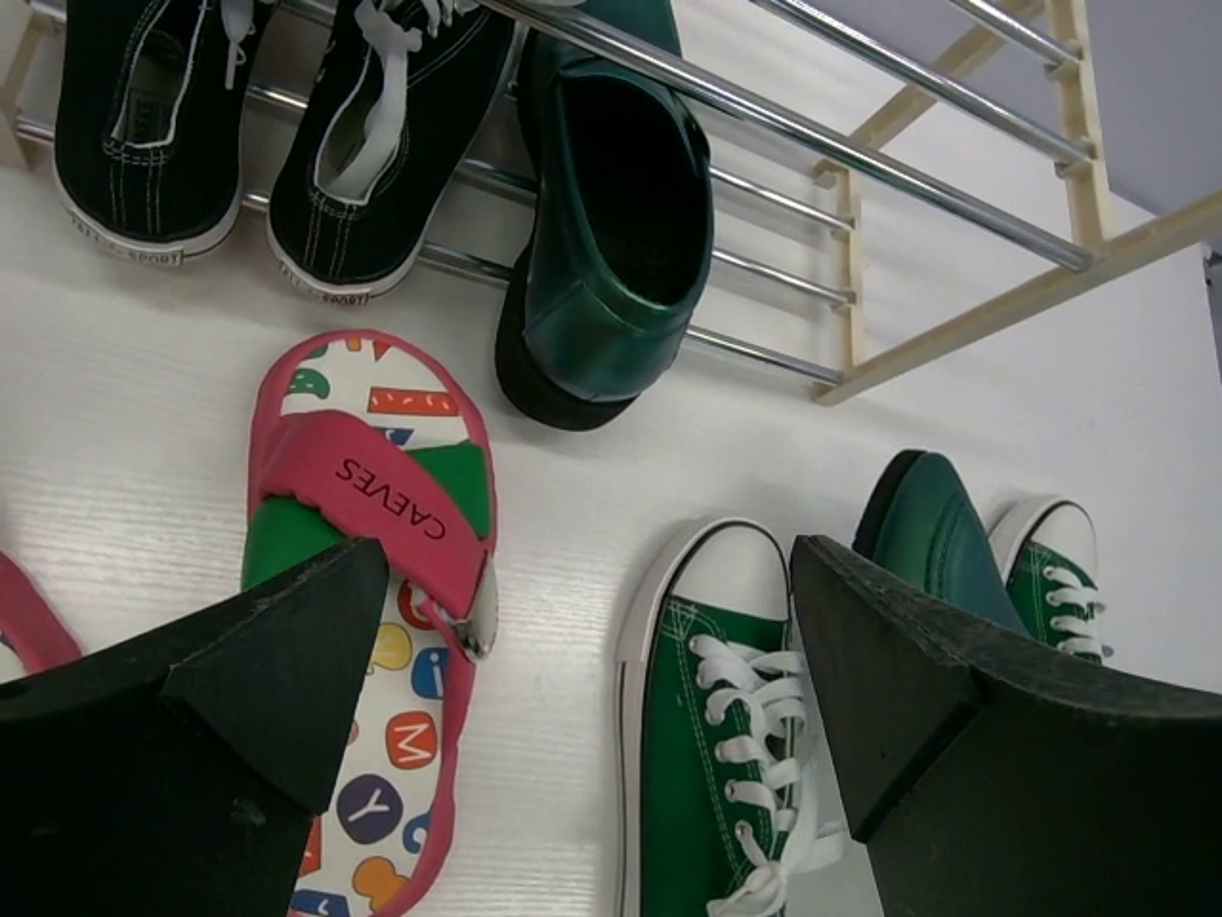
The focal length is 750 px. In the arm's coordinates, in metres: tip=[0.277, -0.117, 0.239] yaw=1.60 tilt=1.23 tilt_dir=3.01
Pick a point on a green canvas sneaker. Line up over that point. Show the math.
Green canvas sneaker: at (711, 707)
Spot straight below the gripper: (429, 622)
Error right in the image ~ 0.139 m
Error up in the image ~ -0.031 m
Image right, in the arm's axes = (cos(yaw), sin(yaw)) = (cos(1.60), sin(1.60)) = (-0.029, 1.000)
Image up, in the arm's axes = (-sin(yaw), cos(yaw)) = (-1.000, -0.029)
Move = error right * image right + error up * image up = 0.139 * (-0.029, 1.000) + (-0.031) * (-1.000, -0.029) = (0.027, 0.140) m
Goal = tip + move = (0.277, -0.117) + (0.027, 0.140) = (0.304, 0.023) m
Length of the move = sqrt(0.027**2 + 0.140**2) = 0.143 m
Lined up to begin with (within 0.02 m)? 0.143 >= 0.02, so no
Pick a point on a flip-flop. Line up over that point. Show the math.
Flip-flop: at (367, 434)
Spot straight below the gripper: (429, 622)
Error right in the image ~ -0.029 m
Error up in the image ~ 0.071 m
Image right, in the arm's axes = (cos(yaw), sin(yaw)) = (cos(1.60), sin(1.60)) = (-0.029, 1.000)
Image up, in the arm's axes = (-sin(yaw), cos(yaw)) = (-1.000, -0.029)
Move = error right * image right + error up * image up = -0.029 * (-0.029, 1.000) + 0.071 * (-1.000, -0.029) = (-0.070, -0.031) m
Goal = tip + move = (0.277, -0.117) + (-0.070, -0.031) = (0.207, -0.148) m
Length of the move = sqrt((-0.070)**2 + (-0.031)**2) = 0.077 m
Lined up to begin with (within 0.02 m)? 0.077 >= 0.02, so no
